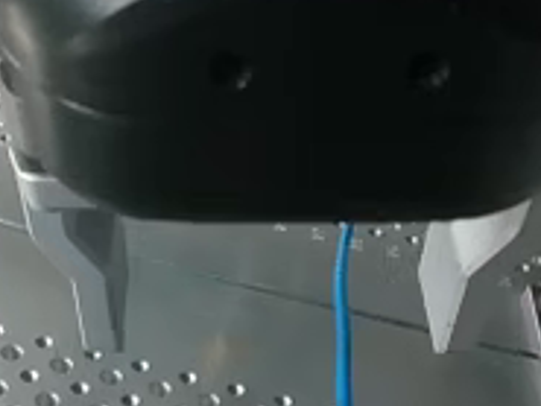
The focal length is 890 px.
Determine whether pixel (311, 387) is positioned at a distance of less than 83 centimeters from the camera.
Yes
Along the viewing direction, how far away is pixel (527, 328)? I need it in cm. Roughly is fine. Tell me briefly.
About 44 centimeters.
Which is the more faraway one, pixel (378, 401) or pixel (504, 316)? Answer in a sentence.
Pixel (504, 316) lies farther out.
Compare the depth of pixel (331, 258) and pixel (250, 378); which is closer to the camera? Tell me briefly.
pixel (250, 378)
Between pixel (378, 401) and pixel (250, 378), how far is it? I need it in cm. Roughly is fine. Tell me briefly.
roughly 6 centimeters
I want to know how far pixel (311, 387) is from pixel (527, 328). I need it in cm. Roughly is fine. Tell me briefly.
Straight line: 13 centimeters.
